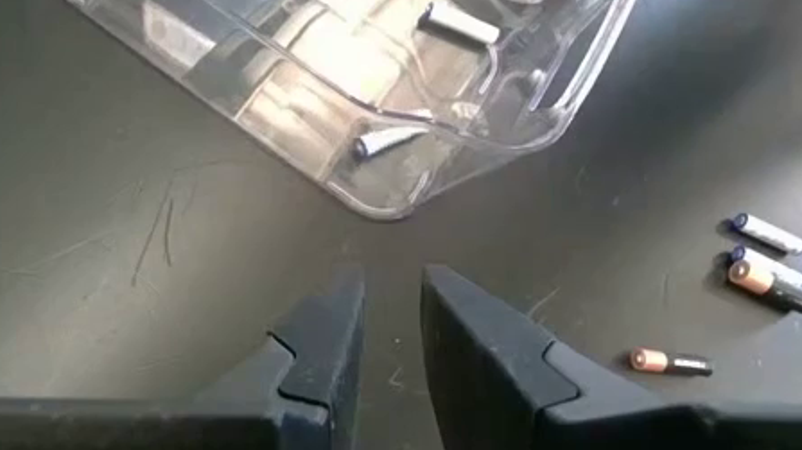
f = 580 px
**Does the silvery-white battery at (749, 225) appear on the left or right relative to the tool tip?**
right

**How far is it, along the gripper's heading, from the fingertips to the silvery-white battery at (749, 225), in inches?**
8.3 inches

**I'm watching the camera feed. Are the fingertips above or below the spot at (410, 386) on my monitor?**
above

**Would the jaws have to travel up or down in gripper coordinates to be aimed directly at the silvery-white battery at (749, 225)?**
down

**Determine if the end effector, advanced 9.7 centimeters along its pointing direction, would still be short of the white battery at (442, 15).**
yes

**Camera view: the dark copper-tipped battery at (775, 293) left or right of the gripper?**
right

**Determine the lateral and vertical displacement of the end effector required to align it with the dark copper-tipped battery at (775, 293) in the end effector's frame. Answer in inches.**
9.0 inches right and 4.0 inches down

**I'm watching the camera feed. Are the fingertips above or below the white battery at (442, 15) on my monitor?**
below

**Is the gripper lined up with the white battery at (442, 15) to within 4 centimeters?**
no

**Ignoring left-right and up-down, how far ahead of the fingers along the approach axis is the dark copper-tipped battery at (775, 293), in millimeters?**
181 millimeters

